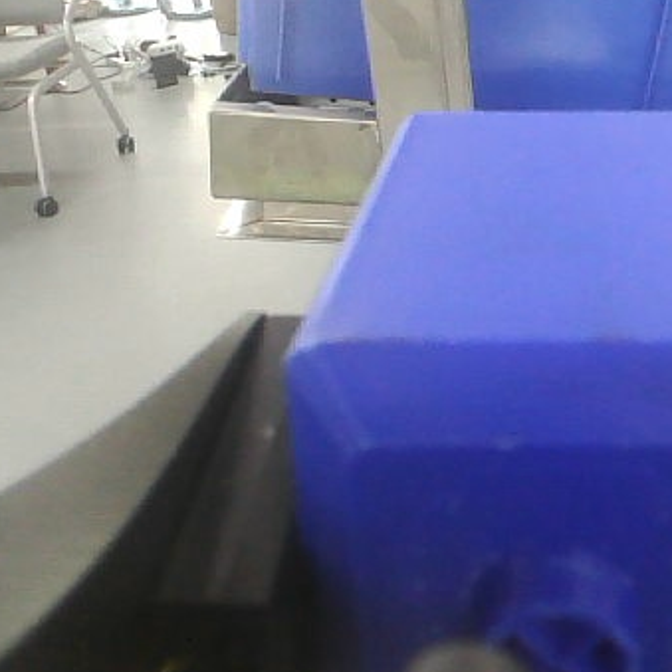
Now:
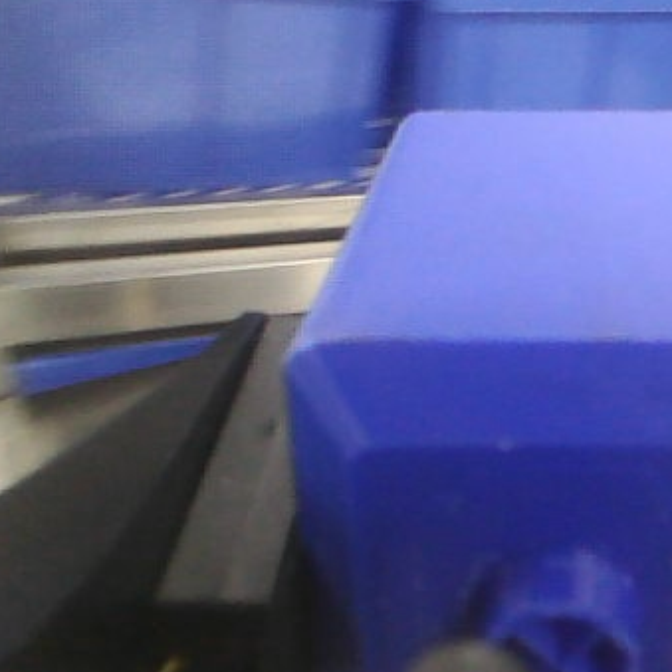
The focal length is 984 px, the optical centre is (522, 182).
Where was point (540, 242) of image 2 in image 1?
moved
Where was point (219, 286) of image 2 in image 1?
hidden
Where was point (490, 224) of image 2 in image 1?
moved
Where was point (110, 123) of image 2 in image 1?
[567, 54]
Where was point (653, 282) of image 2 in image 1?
moved
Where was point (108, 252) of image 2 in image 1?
hidden
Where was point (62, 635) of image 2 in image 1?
on the gripper
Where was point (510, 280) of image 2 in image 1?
moved
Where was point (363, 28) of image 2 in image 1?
out of view
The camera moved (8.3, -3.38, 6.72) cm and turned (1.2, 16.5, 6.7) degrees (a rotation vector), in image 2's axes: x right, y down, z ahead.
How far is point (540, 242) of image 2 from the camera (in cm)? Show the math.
Same point in image 1: it moved, so can't triangulate
Depth ~ 9.5 cm
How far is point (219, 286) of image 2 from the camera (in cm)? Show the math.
Same point in image 1: hidden, so can't triangulate
Depth ~ 60.7 cm
